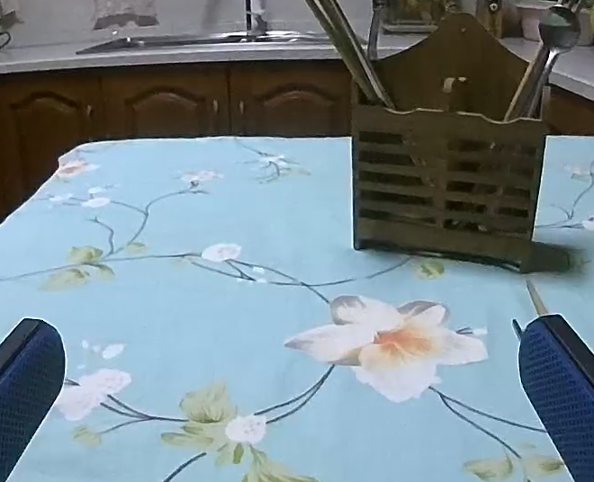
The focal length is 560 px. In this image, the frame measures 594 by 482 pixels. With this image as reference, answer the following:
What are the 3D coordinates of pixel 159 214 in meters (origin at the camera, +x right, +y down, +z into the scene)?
(-0.128, -0.023, 0.510)

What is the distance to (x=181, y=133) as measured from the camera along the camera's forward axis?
145.4 cm

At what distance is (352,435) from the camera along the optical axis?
26.1 centimetres

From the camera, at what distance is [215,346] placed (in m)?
0.327

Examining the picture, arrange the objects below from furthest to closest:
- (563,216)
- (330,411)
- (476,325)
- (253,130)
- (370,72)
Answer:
1. (253,130)
2. (563,216)
3. (370,72)
4. (476,325)
5. (330,411)

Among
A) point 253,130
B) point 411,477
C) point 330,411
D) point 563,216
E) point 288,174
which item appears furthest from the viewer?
point 253,130

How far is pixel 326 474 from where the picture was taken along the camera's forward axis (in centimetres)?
23.8

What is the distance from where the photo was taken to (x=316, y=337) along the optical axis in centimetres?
33.7

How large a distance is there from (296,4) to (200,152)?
4.357ft

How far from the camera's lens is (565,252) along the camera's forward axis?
42.6cm

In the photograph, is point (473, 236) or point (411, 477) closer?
point (411, 477)

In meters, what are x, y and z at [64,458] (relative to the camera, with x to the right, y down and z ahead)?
(-0.109, 0.108, 0.236)

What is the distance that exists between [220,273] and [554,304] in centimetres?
24.2

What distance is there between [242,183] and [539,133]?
325mm

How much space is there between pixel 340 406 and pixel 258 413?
0.042 m

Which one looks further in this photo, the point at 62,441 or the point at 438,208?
the point at 438,208

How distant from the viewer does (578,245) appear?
435mm

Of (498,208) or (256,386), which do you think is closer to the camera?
(256,386)

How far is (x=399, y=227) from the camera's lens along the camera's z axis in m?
0.431

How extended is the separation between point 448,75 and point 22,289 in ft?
1.223

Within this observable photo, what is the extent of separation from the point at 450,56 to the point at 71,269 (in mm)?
347

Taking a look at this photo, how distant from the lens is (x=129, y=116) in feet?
4.695

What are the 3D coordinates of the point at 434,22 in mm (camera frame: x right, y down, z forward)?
(457, -709, 1687)
